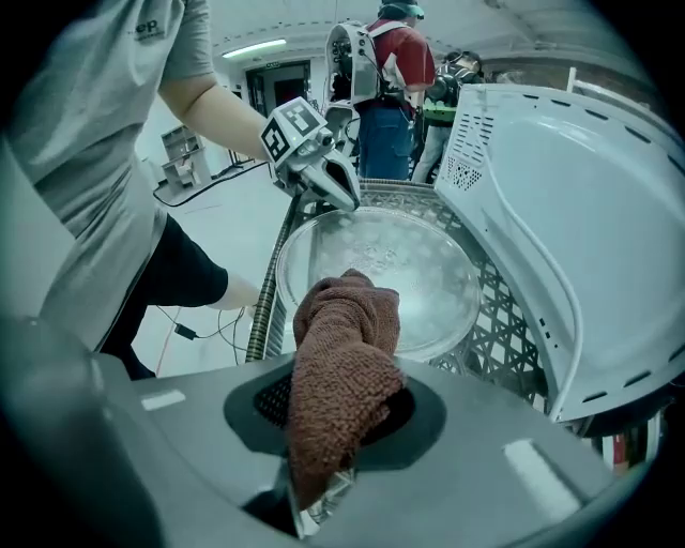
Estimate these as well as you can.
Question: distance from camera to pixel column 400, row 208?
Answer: 331 mm.

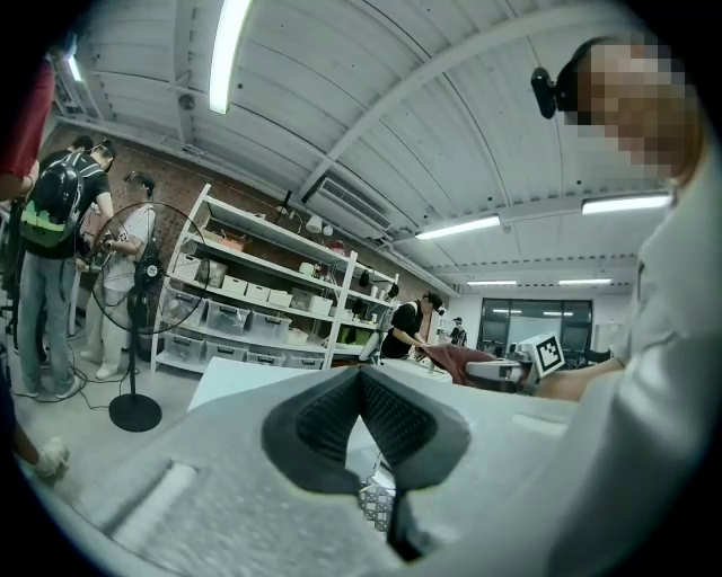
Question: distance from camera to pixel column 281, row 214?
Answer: 1941 mm.

